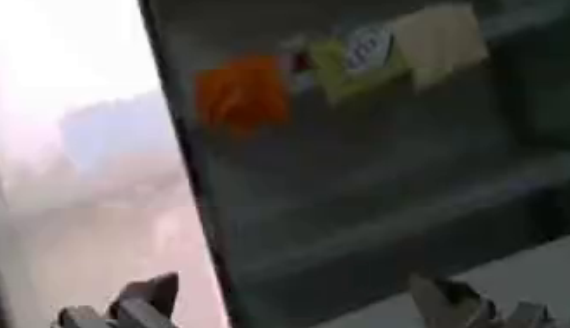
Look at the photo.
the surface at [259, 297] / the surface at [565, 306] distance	1.09 m
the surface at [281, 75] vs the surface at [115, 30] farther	The surface at [115, 30]
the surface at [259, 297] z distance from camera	1.58 m
